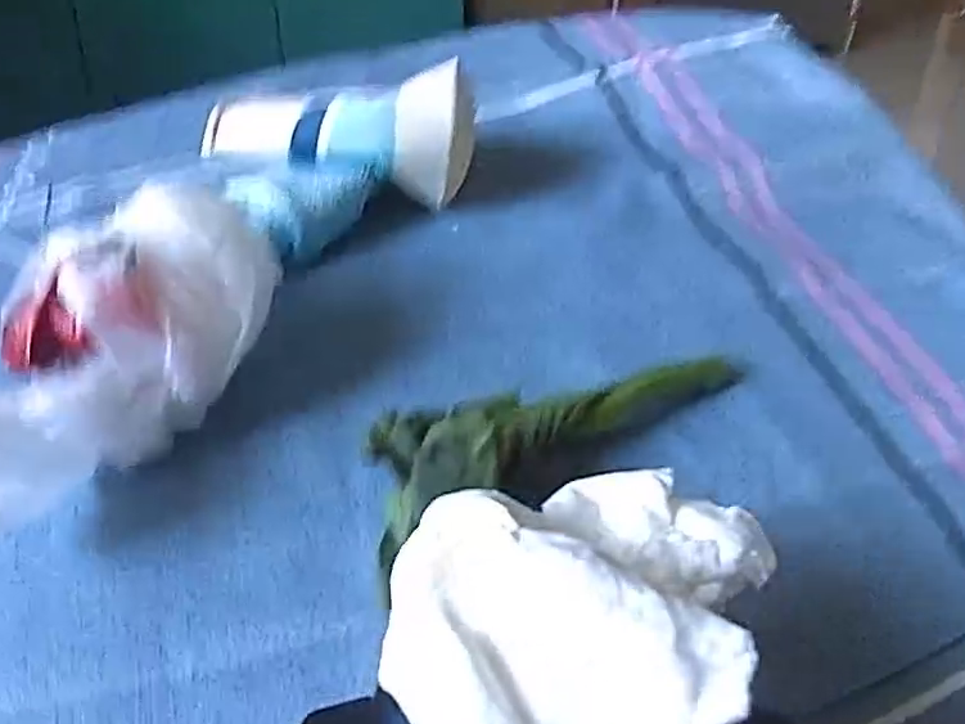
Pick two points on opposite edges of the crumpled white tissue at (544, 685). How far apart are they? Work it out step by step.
Physical span: about 4.7 cm
Edge pixels: (388, 694), (755, 673)
Span in the image = sqrt((755 - 388)^2 + (694 - 673)^2) = 368 px
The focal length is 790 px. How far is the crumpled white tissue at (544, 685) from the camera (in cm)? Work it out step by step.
Depth = focal length * physical span / span in the image = 790 * 4.7 / 368 = 10.1 cm
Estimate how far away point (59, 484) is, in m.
0.168
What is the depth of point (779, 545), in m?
0.188
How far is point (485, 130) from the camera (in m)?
0.333
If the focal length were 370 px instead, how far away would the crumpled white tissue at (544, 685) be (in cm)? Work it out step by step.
Depth = focal length * physical span / span in the image = 370 * 4.7 / 368 = 4.7 cm
